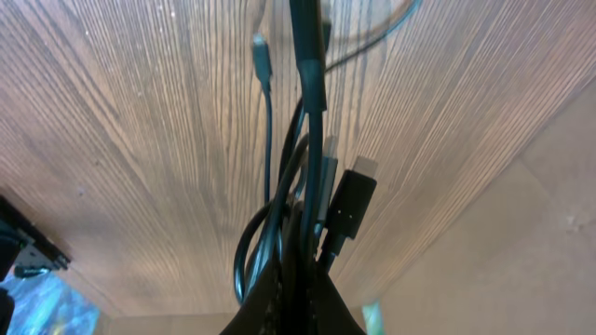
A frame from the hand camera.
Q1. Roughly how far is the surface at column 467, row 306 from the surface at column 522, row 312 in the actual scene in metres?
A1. 0.126 m

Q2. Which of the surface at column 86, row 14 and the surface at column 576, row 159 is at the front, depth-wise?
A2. The surface at column 86, row 14

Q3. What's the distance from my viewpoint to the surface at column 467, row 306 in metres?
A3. 0.561 m

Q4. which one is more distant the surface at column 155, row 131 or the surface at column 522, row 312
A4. The surface at column 522, row 312

